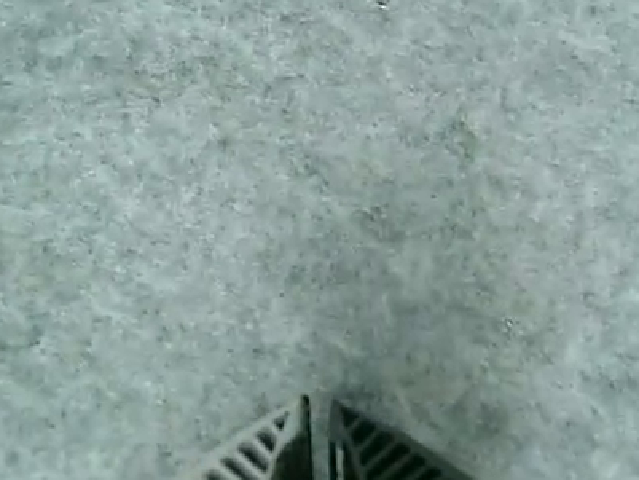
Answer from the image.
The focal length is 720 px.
From the viewpoint of this photo, the point at (x=273, y=361) is 14.7 centimeters away.
The point at (x=274, y=313) is at a depth of 15.1 centimeters.
The point at (x=241, y=361) is at a depth of 14.6 centimeters.
The camera sees the point at (x=99, y=72) at a depth of 16.5 centimeters.
The camera depth at the point at (x=137, y=259) is 15.1 centimeters.
